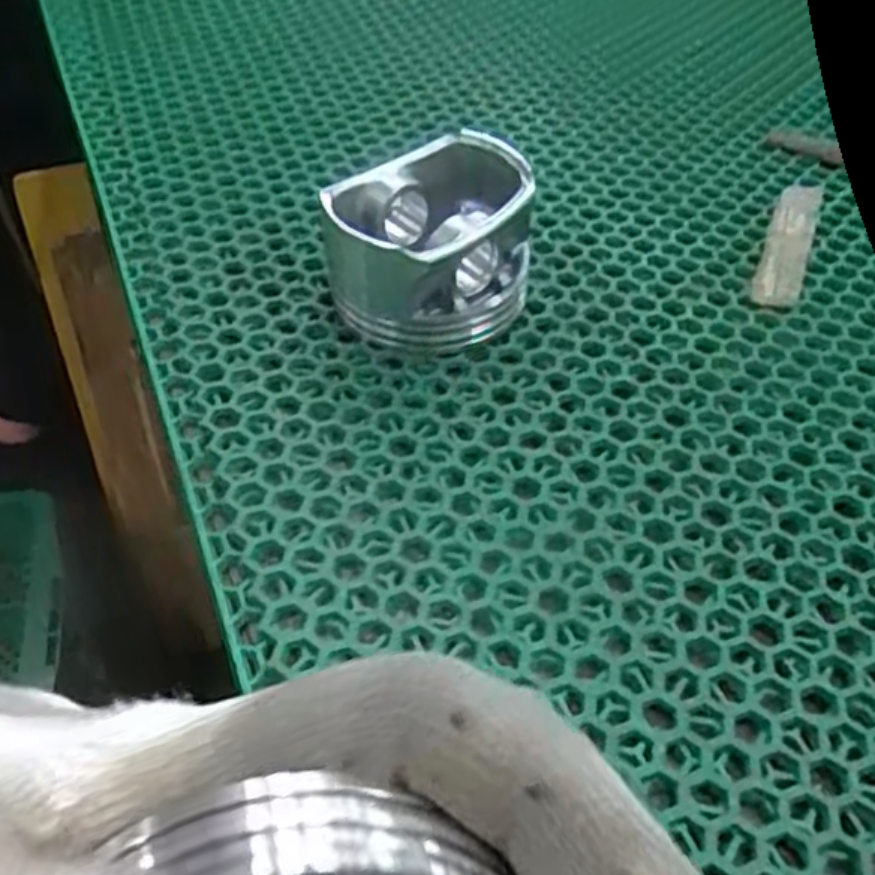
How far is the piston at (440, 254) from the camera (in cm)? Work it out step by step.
Edges: (446, 134), (446, 353)
Actual size: about 8.2 cm
Size in pixels = 353 - 134 = 219 px
Focal length: about 930 px
Distance = focal length * actual size / size in pixels = 930 * 8.2 / 219 = 34.8 cm
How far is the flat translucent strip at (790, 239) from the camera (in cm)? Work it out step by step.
Edges: (800, 185), (772, 308)
Actual size: about 5.4 cm
Size in pixels = sqrt((800 - 772)^2 + (308 - 185)^2) = 126 px
Distance = focal length * actual size / size in pixels = 930 * 5.4 / 126 = 39.9 cm
